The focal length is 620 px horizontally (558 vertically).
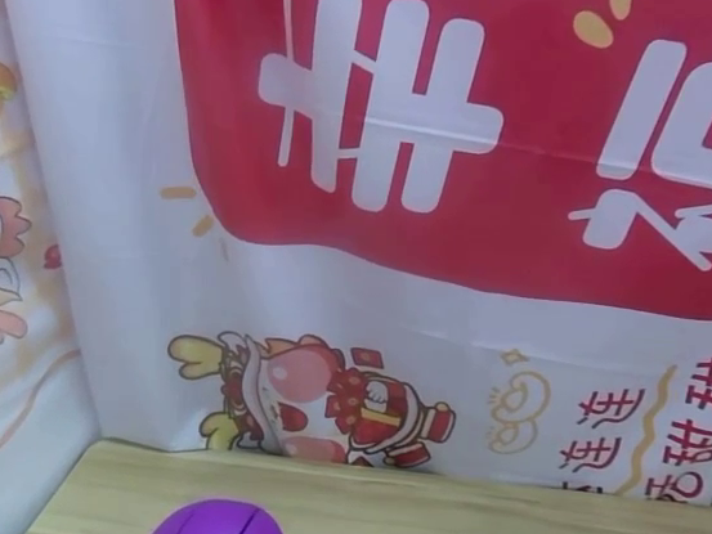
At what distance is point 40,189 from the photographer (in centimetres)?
60.5

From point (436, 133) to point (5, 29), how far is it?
376 mm

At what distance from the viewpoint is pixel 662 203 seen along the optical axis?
528mm

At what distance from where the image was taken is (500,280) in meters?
0.59

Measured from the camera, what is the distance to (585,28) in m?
0.47

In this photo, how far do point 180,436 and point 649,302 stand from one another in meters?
0.56

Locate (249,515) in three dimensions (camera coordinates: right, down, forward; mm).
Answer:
(-96, 249, 546)

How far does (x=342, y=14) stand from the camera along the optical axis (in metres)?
0.48

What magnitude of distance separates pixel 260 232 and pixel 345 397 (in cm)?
24.7

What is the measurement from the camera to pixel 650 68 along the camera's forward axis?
48.3 cm

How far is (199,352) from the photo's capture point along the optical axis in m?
0.72

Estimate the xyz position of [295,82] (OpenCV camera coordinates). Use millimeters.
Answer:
(-52, -174, 537)

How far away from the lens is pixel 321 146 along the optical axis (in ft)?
1.82

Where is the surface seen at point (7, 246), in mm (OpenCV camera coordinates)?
(-340, -22, 607)

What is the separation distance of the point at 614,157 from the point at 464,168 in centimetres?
12.3

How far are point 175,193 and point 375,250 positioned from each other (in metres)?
0.21

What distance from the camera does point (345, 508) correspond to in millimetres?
685

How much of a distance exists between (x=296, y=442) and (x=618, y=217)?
469 mm
